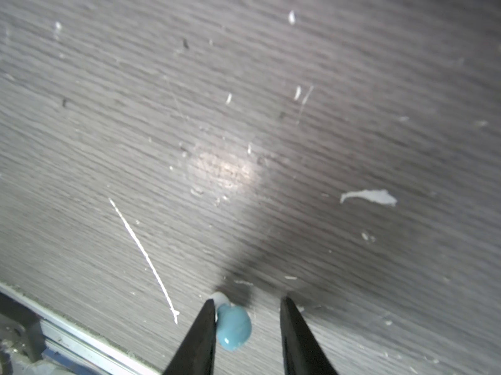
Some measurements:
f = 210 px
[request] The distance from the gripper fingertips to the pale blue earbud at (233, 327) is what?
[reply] 12 millimetres.
